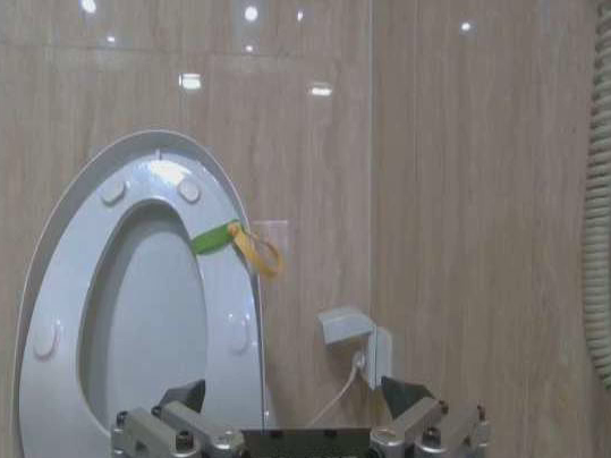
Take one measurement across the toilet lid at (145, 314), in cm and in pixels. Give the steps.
Physical size ≈ 36.5 cm
Edges: (20, 320), (259, 309)
Size in pixels = √((259 − 20)² + (320 − 309)²) = 239 px
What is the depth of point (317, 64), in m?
0.926
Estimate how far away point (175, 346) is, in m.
0.636
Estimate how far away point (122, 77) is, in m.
0.886
